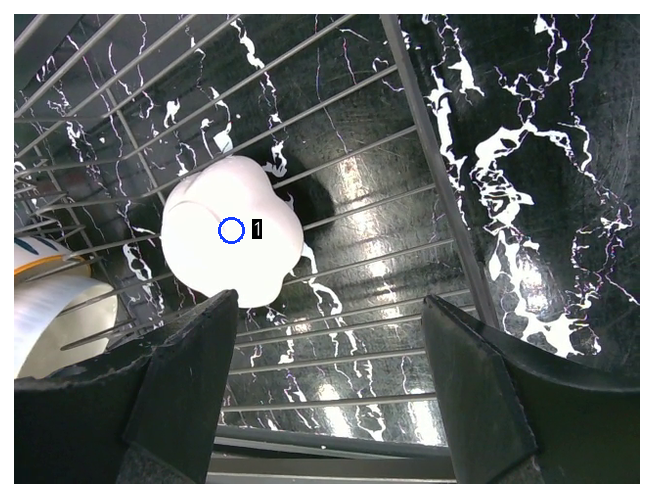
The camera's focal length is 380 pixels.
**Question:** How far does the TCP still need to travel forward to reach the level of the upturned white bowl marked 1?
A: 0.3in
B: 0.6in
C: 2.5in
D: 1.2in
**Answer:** C

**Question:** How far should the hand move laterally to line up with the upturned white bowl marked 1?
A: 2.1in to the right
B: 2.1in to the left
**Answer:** B

